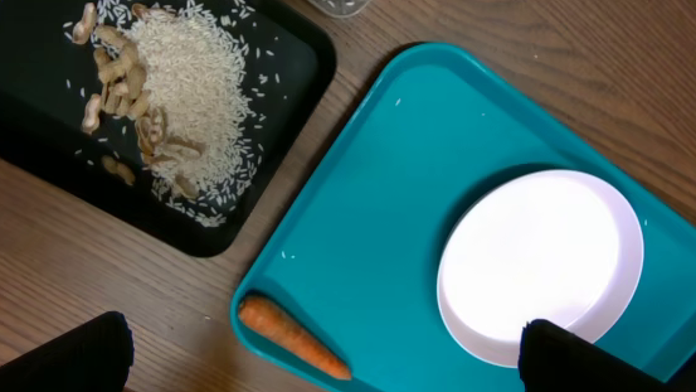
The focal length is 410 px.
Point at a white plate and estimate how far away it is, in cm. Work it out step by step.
Location: (545, 250)
Edges: (438, 296), (641, 233)
Apparent size = √((641 - 438)² + (296 - 233)²) = 213 px
Actual size ≈ 19.0 cm
Depth = focal length · actual size / apparent size = 410 · 19.0 / 213 = 36.6 cm
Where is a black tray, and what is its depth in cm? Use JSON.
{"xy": [0, 95], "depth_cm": 29.8}
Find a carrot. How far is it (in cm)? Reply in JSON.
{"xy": [263, 315], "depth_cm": 34.1}
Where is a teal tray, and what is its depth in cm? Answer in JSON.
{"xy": [444, 134], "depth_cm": 33.1}
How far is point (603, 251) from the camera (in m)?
0.37
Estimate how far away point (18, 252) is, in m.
0.33
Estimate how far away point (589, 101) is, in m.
0.34
